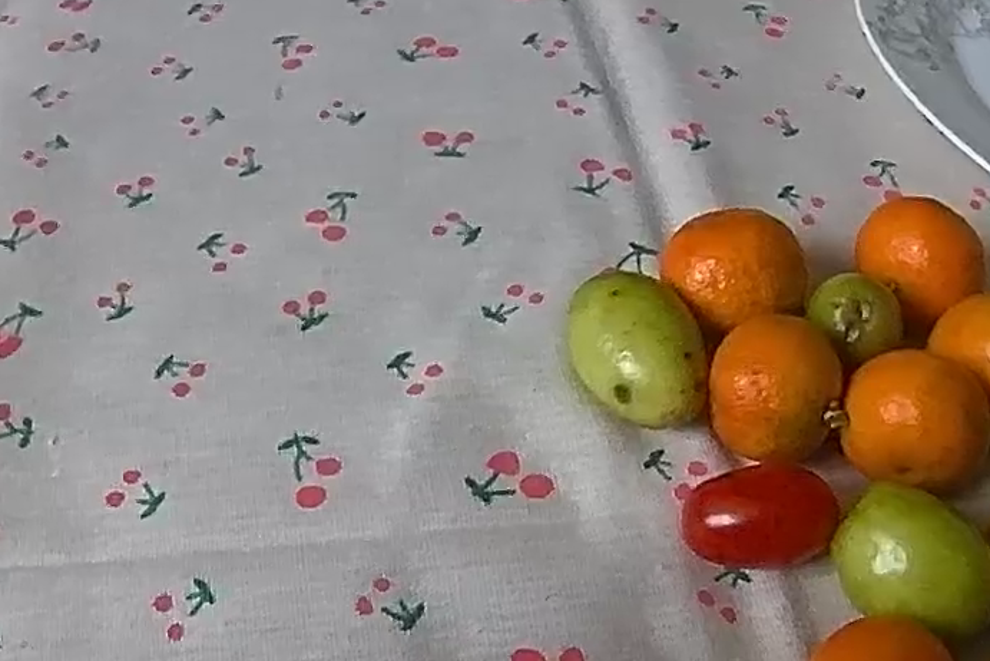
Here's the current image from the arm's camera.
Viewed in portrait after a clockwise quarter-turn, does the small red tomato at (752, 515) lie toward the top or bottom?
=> bottom
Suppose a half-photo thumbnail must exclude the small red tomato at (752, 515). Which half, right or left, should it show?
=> left
